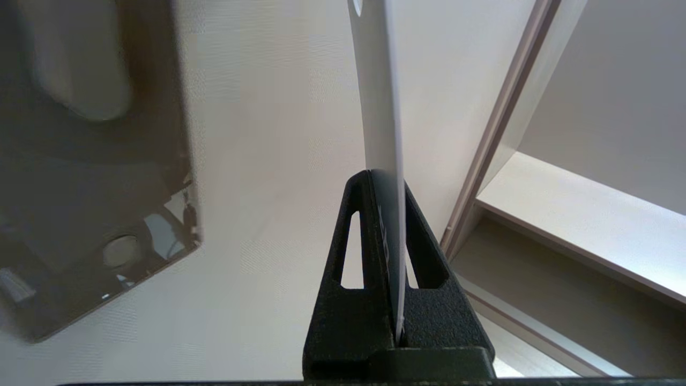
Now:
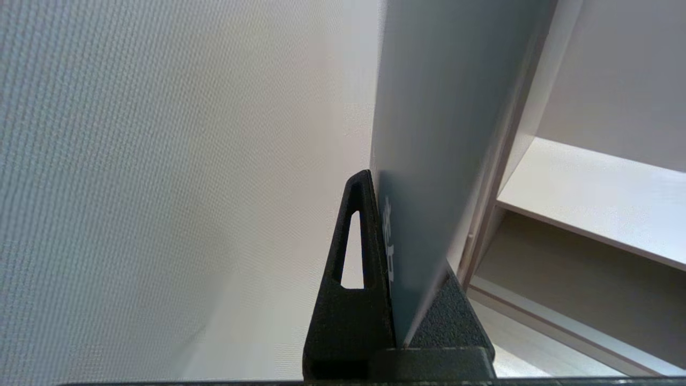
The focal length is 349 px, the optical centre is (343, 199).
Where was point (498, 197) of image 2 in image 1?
[478, 196]
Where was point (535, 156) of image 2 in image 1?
[516, 167]
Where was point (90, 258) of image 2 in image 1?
[256, 104]
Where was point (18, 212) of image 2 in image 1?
[243, 60]
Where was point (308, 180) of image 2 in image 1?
[357, 110]
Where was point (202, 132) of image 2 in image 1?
[318, 49]
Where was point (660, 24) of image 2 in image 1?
[632, 65]
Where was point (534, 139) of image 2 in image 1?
[515, 153]
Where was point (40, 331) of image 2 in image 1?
[228, 137]
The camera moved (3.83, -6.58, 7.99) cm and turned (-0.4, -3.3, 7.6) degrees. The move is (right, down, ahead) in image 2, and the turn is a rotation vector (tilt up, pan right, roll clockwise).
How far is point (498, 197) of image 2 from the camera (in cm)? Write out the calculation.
In image 1: (478, 196)
Lens distortion: small
With the camera's turn undone = (478, 196) rotated by (0.4, 3.3, -7.6) degrees = (500, 174)
Parallax in y = 174 - 197 = -23 px
Pixels from centre = 174 - 199 = -25 px
Depth = (focal length * move down - pixels from centre * move ahead) / parallax = (349 * (-6.58) - (-25) * 7.99) / (-23) = (-2296.42 - (-199.75)) / (-23) = -2096.67 / (-23) = 91.2 cm
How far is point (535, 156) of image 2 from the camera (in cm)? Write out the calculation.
In image 1: (516, 167)
Lens distortion: small
With the camera's turn undone = (516, 167) rotated by (0.4, 3.3, -7.6) degrees = (536, 139)
Parallax in y = 139 - 156 = -17 px
Pixels from centre = 139 - 199 = -60 px
Depth = (focal length * move down - pixels from centre * move ahead) / parallax = (349 * (-6.58) - (-60) * 7.99) / (-17) = (-2296.42 - (-479.4)) / (-17) = -1817.02 / (-17) = 106.9 cm
